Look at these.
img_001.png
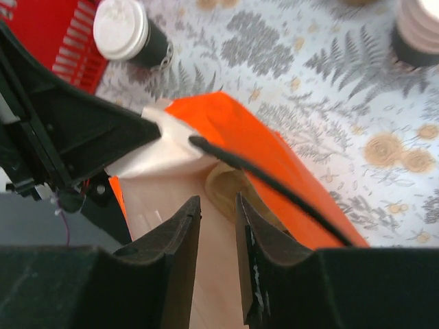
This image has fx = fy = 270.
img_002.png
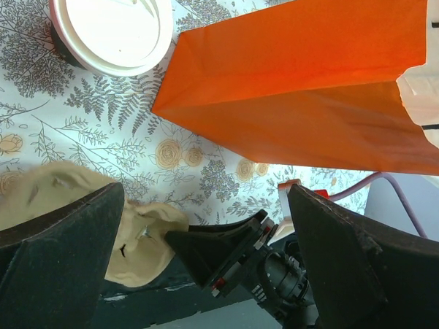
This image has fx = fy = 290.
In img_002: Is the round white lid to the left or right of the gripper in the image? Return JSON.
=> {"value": "left"}
